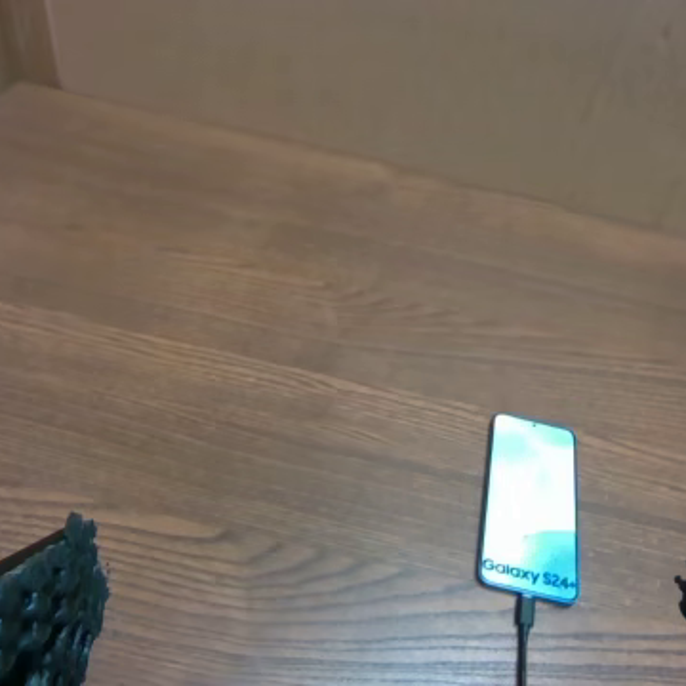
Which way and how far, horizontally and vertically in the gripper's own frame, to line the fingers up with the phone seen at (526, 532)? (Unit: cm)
right: 9.8 cm, then down: 26.7 cm
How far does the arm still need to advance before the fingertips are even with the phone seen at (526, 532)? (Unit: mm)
293 mm
